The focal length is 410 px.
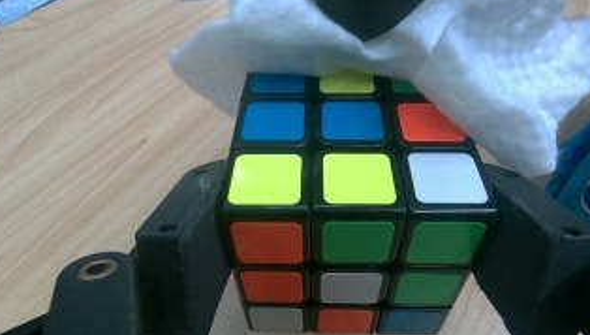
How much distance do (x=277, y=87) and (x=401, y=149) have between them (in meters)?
0.034

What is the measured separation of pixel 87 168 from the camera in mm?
232

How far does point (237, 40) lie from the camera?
9.6 cm

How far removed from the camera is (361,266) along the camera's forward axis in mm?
83

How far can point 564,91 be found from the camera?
0.109 meters

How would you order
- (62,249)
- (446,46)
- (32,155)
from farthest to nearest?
1. (32,155)
2. (62,249)
3. (446,46)

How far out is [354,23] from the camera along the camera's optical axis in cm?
8.7

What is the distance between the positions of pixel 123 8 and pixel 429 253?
33.6cm

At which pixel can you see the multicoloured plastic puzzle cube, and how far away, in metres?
(356, 234), 0.076 metres

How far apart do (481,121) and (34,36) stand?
1.117 ft

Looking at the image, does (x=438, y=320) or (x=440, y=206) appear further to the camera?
(x=438, y=320)

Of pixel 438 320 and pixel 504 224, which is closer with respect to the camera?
pixel 504 224

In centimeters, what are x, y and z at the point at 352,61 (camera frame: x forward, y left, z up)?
(9.1, -1.3, 2.4)

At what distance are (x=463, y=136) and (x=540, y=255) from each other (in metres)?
0.032

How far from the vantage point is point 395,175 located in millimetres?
77

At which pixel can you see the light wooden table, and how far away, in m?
[55, 104], 0.268 m

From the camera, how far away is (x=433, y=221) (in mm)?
72

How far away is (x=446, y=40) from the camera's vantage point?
91 mm

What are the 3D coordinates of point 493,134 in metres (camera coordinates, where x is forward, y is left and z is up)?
(0.098, -0.049, 0.008)
